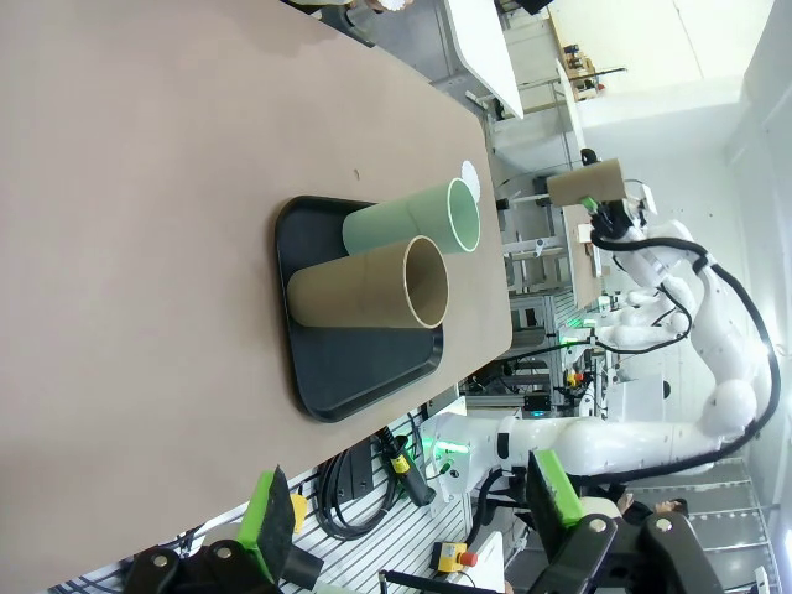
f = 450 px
Input: Assess: is the tan cup seen at (391, 285) narrow enough for a finger spread of 200 mm? (yes/no)
Output: Yes
Input: How must the tray seen at (344, 368) translate in the camera frame (left/right, up/down, forward/back) to arrive where the tan cup seen at (391, 285) is? [millimetres]
Output: Right: 59 mm, up: 97 mm, back: 161 mm
Input: To land on the tray seen at (344, 368), should the green cup seen at (441, 213) move up or down on screen?
Output: Down
